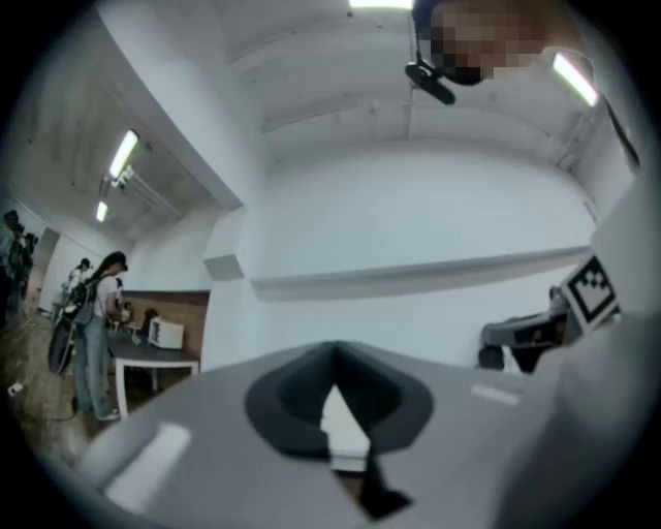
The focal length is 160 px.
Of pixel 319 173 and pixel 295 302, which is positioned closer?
pixel 295 302

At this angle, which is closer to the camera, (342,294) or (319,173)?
(342,294)

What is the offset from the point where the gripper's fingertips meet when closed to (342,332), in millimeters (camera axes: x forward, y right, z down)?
(851, 59, 392)

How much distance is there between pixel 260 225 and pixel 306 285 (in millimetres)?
697

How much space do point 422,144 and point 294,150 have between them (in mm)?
1554

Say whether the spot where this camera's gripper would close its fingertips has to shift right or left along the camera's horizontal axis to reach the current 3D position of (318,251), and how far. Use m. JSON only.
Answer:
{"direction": "left", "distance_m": 0.100}

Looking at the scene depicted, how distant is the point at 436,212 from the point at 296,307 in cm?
123.7

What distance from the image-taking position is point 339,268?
973mm

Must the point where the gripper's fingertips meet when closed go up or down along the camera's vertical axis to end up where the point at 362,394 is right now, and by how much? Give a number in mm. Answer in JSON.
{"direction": "down", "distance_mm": 28}

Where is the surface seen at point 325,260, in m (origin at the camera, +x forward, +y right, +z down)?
(1.017, -0.041, -0.019)

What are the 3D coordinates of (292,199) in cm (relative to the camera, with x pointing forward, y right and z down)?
(136.6, -36.5, -59.5)

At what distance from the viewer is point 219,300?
1.070 m

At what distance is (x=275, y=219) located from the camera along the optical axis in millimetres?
1307

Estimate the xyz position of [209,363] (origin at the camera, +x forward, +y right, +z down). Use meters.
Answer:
(0.861, -0.914, 0.742)

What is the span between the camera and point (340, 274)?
101.6 cm

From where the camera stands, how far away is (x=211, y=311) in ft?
3.436

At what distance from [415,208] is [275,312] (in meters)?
1.314

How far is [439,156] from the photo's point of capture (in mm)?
1244

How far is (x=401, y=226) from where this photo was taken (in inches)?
39.26

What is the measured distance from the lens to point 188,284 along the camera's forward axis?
1.340m

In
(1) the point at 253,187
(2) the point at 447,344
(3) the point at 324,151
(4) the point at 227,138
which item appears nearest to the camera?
(2) the point at 447,344

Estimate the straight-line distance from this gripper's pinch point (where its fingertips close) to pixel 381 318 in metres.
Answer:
0.932

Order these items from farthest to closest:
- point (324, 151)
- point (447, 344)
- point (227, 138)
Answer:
point (324, 151) > point (227, 138) > point (447, 344)

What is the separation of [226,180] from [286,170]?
814 millimetres

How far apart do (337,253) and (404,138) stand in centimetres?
173.7

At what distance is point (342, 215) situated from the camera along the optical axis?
114.9 centimetres

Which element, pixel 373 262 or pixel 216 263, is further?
pixel 216 263
